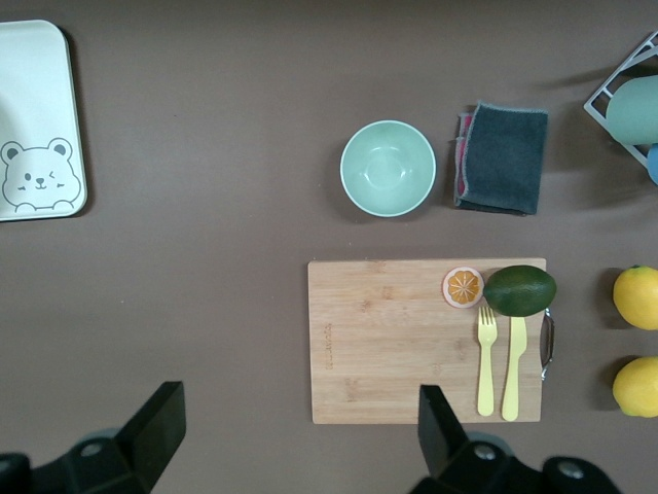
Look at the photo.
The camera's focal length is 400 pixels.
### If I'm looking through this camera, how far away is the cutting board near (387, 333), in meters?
0.562 m.

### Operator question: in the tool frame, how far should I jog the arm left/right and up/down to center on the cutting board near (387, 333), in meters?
0.093 m right, 0.106 m down.

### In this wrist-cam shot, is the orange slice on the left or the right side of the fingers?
Right.

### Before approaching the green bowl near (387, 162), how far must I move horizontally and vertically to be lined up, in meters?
0.089 m right, 0.133 m up.

